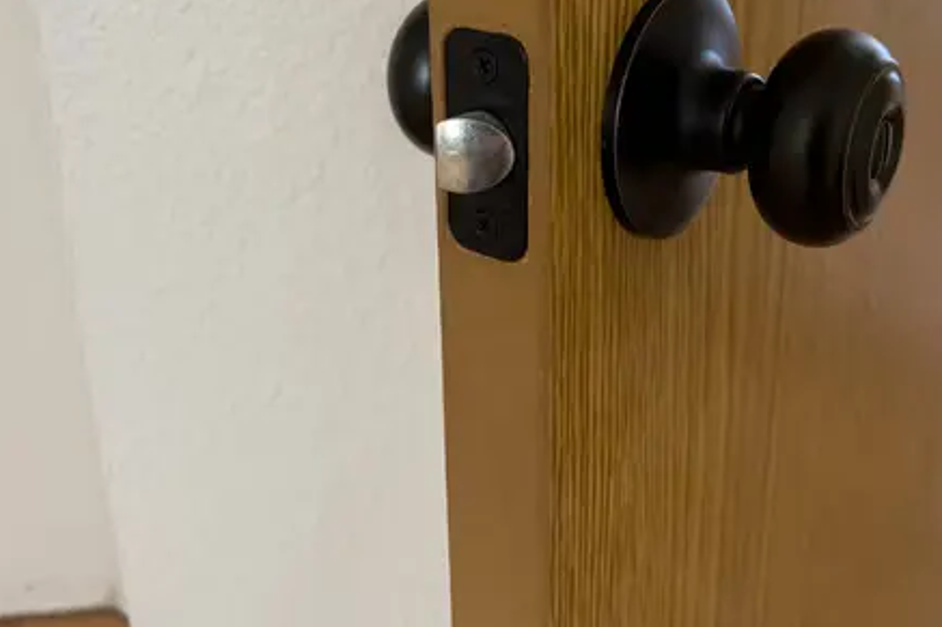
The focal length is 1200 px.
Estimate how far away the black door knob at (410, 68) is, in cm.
49.1
